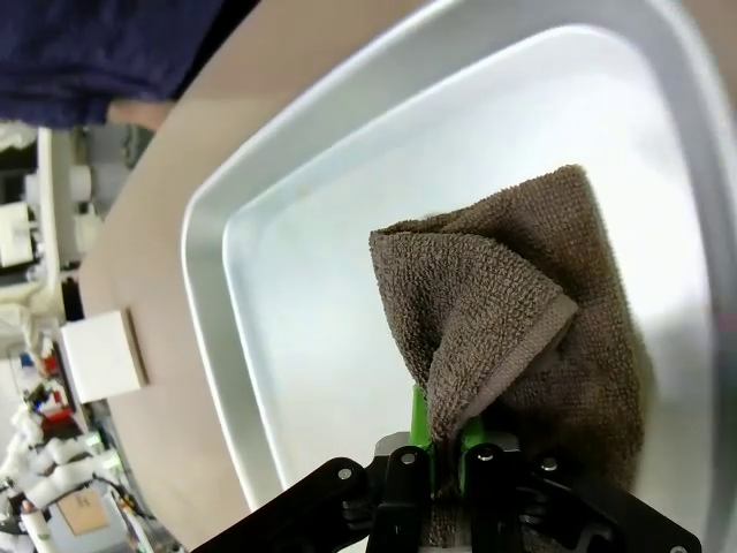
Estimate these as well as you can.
If you measured straight from the spot at pixel x=121, y=305 to the spot at pixel x=229, y=444 with a ruler, what would you get, in millimetres? Roughly is fine. Just the number.
=> 366
How far is the spot at pixel x=24, y=438 beyond the spot at pixel x=121, y=305 as seen from the camera, in millimetres? Roughly is fine. Just the number.
=> 1130
The spot at pixel x=77, y=158 closer than the spot at pixel x=449, y=80? Answer yes or no.
=> no
